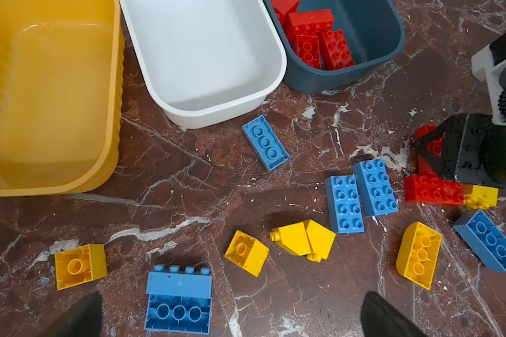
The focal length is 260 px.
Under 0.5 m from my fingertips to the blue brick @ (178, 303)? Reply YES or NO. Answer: YES
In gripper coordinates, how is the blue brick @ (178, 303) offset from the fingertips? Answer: 0.052 m left, then 0.159 m down, then 0.120 m forward
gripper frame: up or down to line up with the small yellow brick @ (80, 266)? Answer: down
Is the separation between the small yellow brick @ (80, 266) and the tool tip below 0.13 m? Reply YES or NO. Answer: NO
